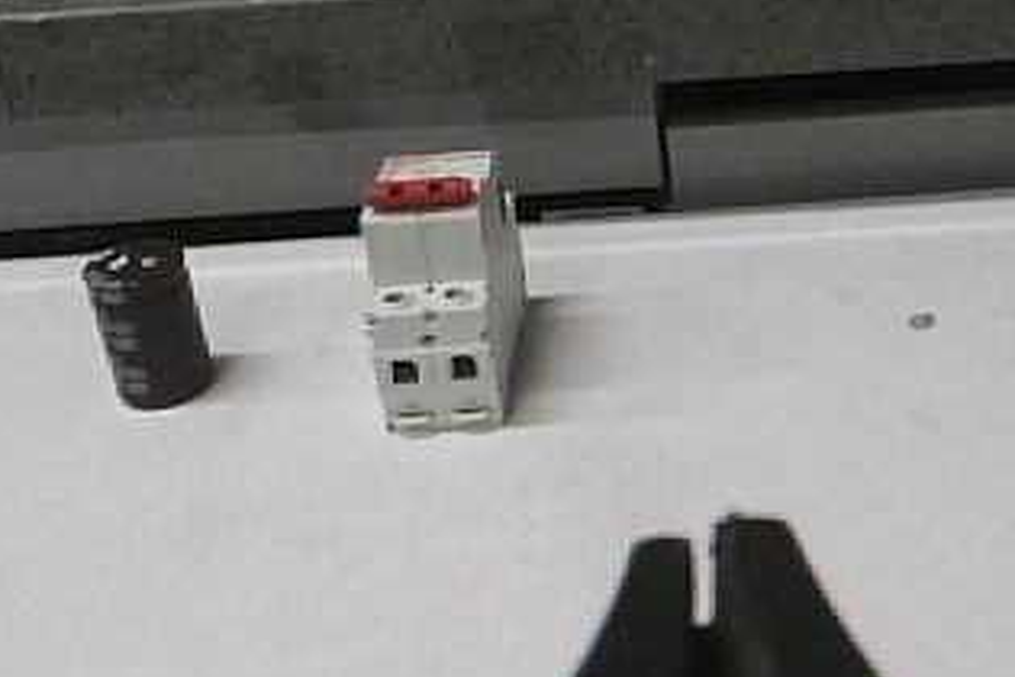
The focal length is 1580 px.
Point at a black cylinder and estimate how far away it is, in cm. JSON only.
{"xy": [140, 285], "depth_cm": 48.3}
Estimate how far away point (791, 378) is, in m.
0.488
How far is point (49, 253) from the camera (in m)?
0.607
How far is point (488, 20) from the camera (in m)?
0.546
